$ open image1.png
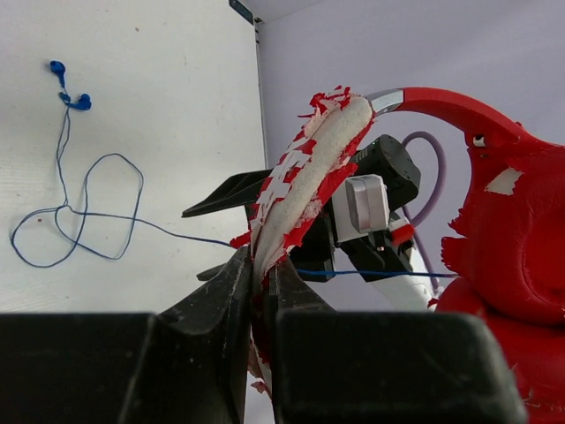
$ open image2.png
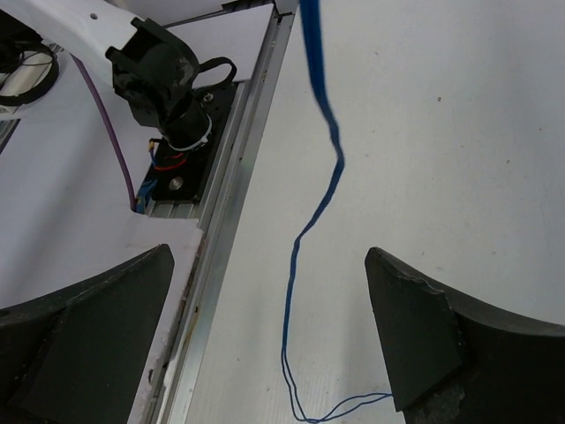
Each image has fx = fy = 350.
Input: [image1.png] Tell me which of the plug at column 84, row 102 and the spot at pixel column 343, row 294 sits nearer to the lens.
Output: The nearer one is the plug at column 84, row 102.
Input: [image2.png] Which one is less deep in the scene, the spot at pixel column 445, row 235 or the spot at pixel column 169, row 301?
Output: I'd say the spot at pixel column 445, row 235.
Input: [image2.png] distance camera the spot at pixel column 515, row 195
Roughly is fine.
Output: Roughly 301 mm from the viewpoint.
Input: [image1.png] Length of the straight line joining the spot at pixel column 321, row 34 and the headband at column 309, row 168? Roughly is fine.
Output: Roughly 903 mm in a straight line.
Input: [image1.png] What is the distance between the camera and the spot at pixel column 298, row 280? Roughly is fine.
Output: It's about 101 mm away.
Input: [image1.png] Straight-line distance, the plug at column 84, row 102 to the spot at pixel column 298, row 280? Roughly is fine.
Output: Straight line: 492 mm.
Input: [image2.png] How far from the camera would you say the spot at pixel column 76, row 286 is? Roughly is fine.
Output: Its depth is about 98 mm.
